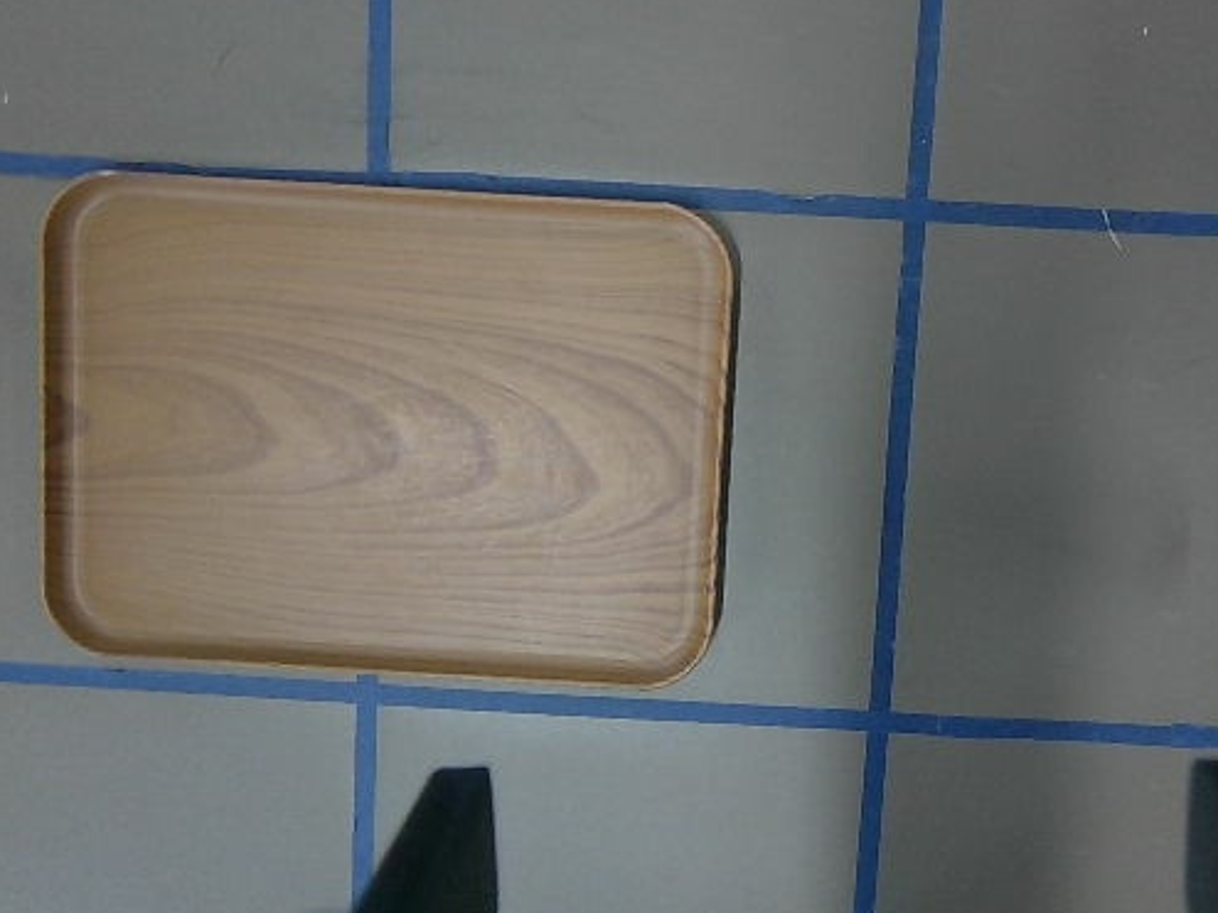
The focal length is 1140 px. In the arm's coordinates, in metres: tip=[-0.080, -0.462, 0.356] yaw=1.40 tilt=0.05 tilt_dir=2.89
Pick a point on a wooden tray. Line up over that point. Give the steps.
Wooden tray: at (397, 429)
Spot straight below the gripper: (775, 459)
Error right in the image: about -0.175 m
Error up in the image: about 0.018 m
Image right, in the arm's axes = (cos(yaw), sin(yaw)) = (cos(1.40), sin(1.40)) = (0.170, 0.985)
Image up, in the arm's axes = (-sin(yaw), cos(yaw)) = (-0.985, 0.170)
Move = error right * image right + error up * image up = -0.175 * (0.170, 0.985) + 0.018 * (-0.985, 0.170) = (-0.047, -0.169) m
New position = tip + move = (-0.080, -0.462) + (-0.047, -0.169) = (-0.127, -0.631) m
Distance to move = sqrt((-0.047)^2 + (-0.169)^2) = 0.175 m
Lined up before the move (within 0.02 m)? 0.175 >= 0.02, so no
